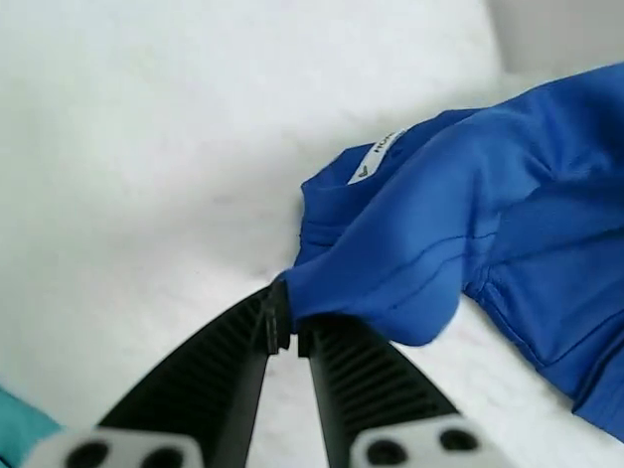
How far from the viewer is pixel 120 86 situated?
0.212 m

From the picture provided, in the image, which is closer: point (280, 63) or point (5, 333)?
point (280, 63)

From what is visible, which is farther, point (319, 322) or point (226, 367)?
point (319, 322)

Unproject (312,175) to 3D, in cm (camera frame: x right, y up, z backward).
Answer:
(0.0, 2.7, -21.0)

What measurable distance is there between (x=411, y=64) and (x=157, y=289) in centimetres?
16.4

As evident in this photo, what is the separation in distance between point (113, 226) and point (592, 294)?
0.741 feet

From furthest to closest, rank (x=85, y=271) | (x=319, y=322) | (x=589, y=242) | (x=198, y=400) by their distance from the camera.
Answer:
1. (x=85, y=271)
2. (x=589, y=242)
3. (x=319, y=322)
4. (x=198, y=400)

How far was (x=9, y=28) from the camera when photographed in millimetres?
213

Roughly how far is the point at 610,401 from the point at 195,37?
253 millimetres

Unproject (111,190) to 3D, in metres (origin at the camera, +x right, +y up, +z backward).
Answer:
(-0.099, 0.022, -0.223)

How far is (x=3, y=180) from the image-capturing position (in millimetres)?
229

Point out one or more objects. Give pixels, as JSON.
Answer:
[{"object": "blue shirt", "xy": [472, 216]}]

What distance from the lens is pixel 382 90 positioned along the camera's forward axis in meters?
0.199

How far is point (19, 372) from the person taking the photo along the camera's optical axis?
0.826 feet

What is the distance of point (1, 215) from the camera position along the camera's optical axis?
0.764ft

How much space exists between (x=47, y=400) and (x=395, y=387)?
24.0cm

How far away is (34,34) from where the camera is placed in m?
0.212

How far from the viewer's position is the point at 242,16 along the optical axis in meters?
0.200
